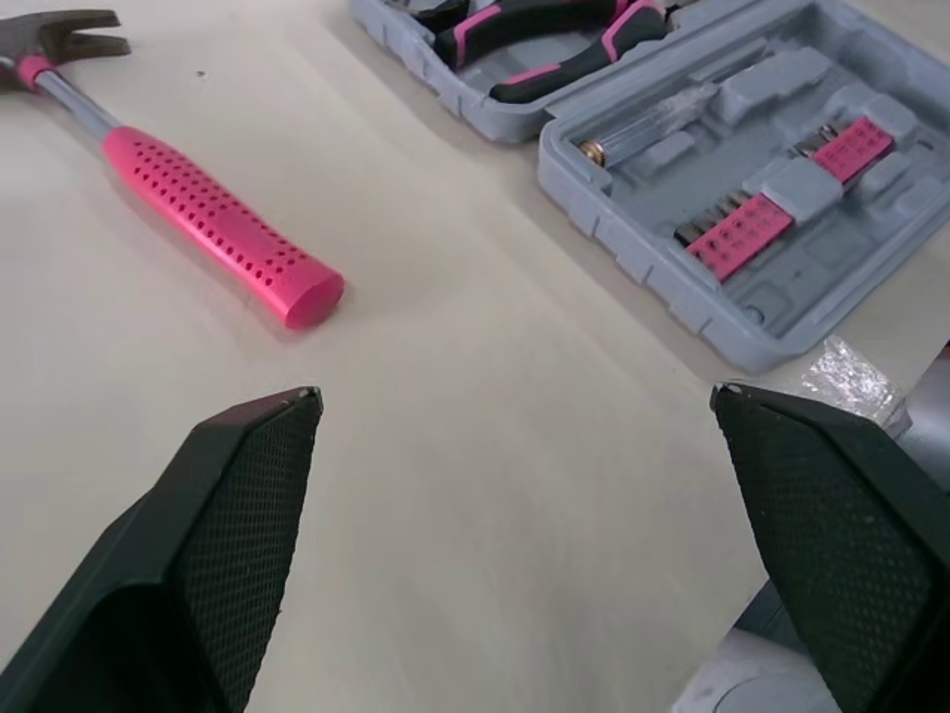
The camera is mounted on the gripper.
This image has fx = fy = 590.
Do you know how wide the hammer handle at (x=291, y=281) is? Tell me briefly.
It's about 2.0cm across.
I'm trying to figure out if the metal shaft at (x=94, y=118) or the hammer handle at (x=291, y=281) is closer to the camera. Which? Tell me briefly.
The hammer handle is closest.
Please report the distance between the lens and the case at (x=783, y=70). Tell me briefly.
I'd estimate 25.2cm.
